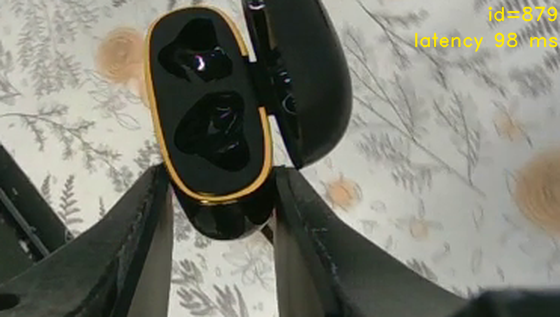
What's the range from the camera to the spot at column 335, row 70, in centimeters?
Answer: 12.5 cm
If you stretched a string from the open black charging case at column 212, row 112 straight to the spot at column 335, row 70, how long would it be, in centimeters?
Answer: 2.9 cm
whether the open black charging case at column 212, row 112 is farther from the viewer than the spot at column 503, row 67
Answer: No
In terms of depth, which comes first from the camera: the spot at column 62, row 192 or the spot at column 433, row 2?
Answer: The spot at column 433, row 2
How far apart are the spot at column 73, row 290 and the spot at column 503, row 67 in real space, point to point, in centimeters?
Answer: 34.4 cm
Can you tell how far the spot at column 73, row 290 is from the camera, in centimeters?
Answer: 7.9 cm
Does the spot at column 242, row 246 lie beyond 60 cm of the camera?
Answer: No
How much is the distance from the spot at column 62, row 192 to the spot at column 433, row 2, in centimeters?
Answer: 28.1 cm
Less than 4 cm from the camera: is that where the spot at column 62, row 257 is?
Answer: No
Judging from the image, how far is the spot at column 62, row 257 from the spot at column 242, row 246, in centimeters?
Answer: 32.7 cm
